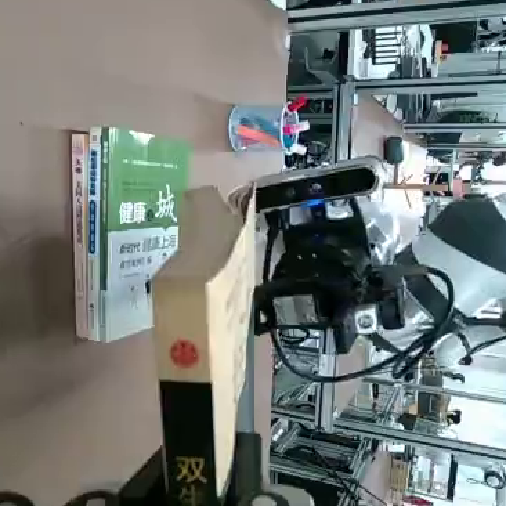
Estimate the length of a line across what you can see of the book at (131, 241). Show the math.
Real size ≈ 23.7 cm
Edge pixels: (131, 130), (131, 333)
Size in the image = 333 − 130 = 203 px
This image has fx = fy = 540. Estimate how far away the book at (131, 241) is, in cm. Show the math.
Distance from the camera = focal length × real size ÷ size in the image = 540 × 23.7 ÷ 203 = 63.0 cm
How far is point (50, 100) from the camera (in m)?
0.55
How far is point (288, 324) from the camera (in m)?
0.41
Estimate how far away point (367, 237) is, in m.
0.41
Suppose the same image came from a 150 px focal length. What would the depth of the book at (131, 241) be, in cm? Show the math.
Distance from the camera = focal length × real size ÷ size in the image = 150 × 23.7 ÷ 203 = 17.5 cm
